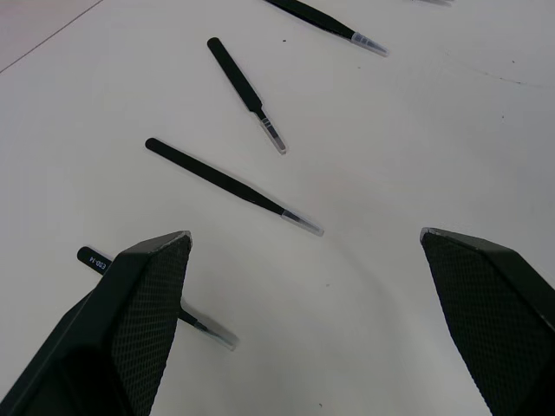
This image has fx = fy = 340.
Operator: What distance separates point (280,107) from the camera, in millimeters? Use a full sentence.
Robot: The estimated depth of point (280,107) from the camera is 209 millimeters.
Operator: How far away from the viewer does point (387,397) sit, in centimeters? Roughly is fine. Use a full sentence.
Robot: The distance from the camera to point (387,397) is 13 centimeters.
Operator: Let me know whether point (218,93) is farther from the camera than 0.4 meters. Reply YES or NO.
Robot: NO
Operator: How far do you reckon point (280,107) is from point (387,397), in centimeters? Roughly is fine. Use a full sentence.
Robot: The real-world distance between point (280,107) and point (387,397) is approximately 16 centimeters.
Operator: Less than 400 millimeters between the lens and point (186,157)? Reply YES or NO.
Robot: YES
